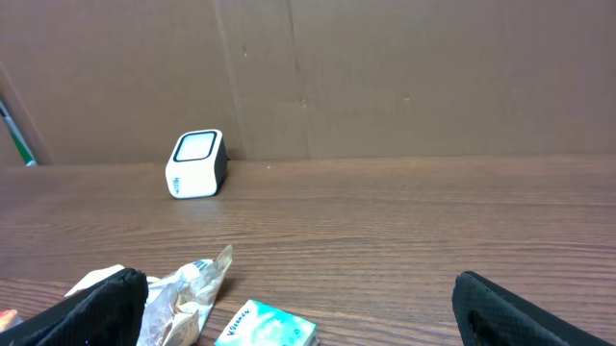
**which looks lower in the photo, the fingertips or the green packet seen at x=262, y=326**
The green packet seen at x=262, y=326.

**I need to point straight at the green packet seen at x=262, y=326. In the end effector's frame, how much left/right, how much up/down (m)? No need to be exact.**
0.04 m to the left; 0.16 m down.

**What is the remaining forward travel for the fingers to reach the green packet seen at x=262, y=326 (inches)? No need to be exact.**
4 in.

